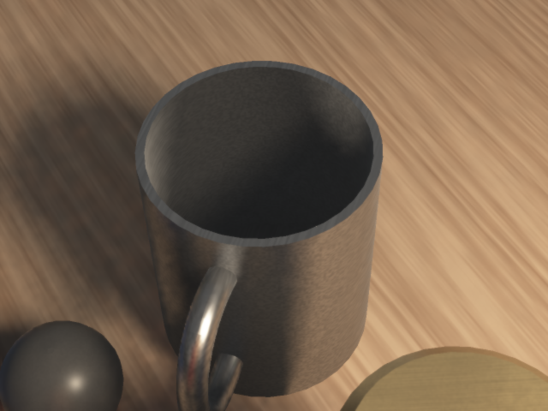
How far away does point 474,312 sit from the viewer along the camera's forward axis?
0.409 metres

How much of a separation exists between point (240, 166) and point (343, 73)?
0.367ft

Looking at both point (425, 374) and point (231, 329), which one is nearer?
point (425, 374)

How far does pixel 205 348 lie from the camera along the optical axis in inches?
12.35

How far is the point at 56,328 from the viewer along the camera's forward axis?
14.16 inches

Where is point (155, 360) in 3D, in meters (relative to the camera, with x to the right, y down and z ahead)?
(-0.045, 0.058, 0.398)

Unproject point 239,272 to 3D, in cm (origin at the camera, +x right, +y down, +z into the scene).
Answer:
(-1.1, 2.1, 32.5)

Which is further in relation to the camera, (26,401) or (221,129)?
(221,129)

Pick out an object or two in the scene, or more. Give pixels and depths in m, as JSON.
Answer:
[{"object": "mug", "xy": [259, 185], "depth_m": 0.412}]

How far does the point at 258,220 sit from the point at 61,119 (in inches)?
4.36

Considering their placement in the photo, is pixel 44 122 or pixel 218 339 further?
pixel 44 122

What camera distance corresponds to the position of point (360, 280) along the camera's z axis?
0.362 metres

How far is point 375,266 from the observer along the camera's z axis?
1.388 feet

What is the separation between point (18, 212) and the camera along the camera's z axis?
44.3 cm

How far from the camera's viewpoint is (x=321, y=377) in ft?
1.272

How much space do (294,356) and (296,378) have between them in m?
0.016

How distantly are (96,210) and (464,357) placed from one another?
0.225 m

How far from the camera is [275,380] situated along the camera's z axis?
378mm
